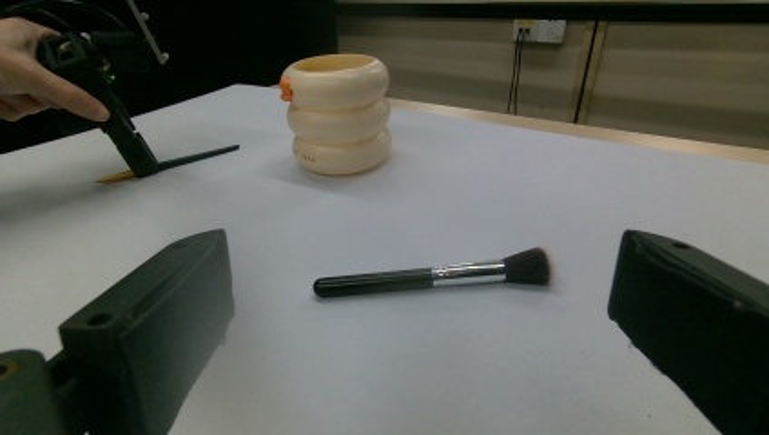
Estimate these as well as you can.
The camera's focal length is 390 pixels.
* **depth order the makeup brush vs the cream holder at pixel (x=334, y=86) - farther:** The cream holder
* **estimated width of the cream holder at pixel (x=334, y=86):** 9.8 cm
* **spatial distance the cream holder at pixel (x=334, y=86) to the makeup brush at pixel (x=525, y=267):** 21.3 cm
